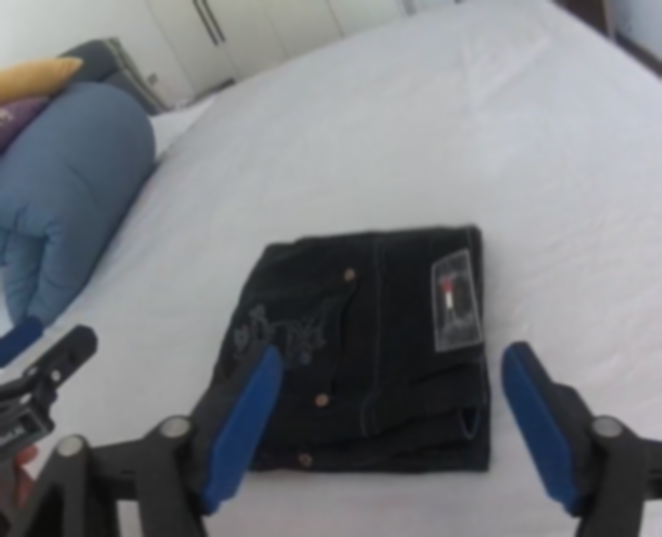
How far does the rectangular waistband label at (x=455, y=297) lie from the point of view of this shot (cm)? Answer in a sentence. That's 28.9 centimeters.
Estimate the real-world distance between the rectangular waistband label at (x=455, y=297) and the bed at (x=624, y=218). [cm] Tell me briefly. Roughly 21.1 centimeters.
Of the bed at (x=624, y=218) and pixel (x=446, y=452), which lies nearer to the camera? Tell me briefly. Should be pixel (x=446, y=452).
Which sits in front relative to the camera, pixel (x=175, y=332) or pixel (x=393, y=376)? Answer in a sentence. That would be pixel (x=393, y=376).
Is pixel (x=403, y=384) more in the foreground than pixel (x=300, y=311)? Yes.
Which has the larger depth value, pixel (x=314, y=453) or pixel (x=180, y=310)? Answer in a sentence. I'd go with pixel (x=180, y=310).
